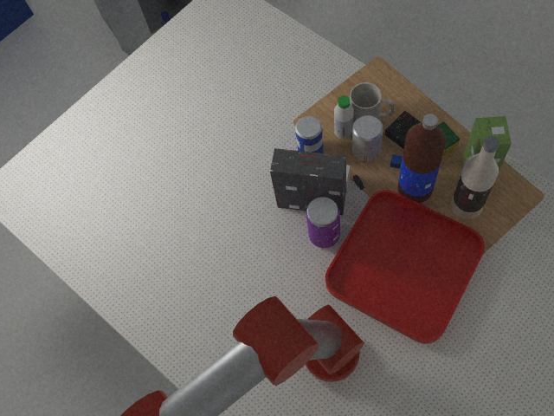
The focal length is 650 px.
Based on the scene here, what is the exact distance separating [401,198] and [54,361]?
4.498 feet

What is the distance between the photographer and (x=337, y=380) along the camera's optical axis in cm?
142.7

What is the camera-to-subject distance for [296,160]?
146.4cm

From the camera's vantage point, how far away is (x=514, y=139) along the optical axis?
245.3 cm

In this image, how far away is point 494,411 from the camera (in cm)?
137.7

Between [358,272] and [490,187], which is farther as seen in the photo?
[358,272]

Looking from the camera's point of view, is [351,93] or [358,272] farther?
[351,93]

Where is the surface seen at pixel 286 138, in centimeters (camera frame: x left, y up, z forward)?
(-2.4, 18.4, 171.7)

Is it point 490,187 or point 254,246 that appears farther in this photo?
point 254,246

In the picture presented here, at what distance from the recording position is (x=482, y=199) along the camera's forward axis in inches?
58.10

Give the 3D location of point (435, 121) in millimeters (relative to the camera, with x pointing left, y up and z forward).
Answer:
(-330, 179, 1334)

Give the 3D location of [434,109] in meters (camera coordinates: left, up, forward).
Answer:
(-0.418, 0.262, 1.710)

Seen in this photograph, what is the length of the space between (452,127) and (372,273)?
458 mm

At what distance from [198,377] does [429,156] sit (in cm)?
68.5

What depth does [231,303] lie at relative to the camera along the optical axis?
1536 millimetres

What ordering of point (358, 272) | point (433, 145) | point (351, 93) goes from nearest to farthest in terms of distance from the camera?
point (433, 145)
point (358, 272)
point (351, 93)

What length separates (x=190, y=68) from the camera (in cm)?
184.2

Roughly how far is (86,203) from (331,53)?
0.780m

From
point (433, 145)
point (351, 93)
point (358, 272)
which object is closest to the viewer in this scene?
point (433, 145)

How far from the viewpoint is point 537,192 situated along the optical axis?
1580 millimetres

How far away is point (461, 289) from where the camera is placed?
1.491 m

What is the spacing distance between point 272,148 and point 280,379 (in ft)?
2.624

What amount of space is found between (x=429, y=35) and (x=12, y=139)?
1.763 m
